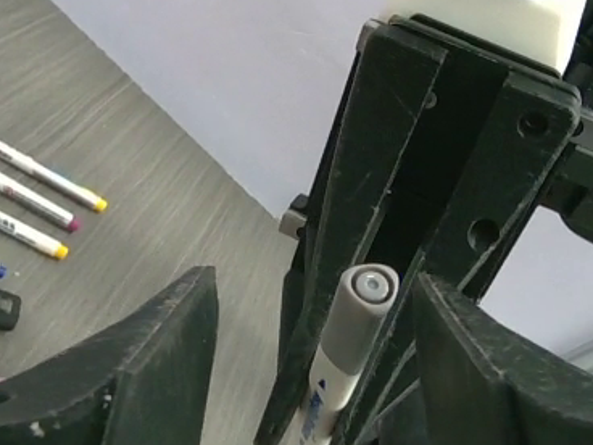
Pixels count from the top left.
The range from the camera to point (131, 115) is 58.4cm.
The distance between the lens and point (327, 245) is 17.9cm.
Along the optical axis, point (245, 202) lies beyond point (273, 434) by 47.1cm.
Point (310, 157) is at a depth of 68.6cm.
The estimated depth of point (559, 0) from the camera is 17.4cm.
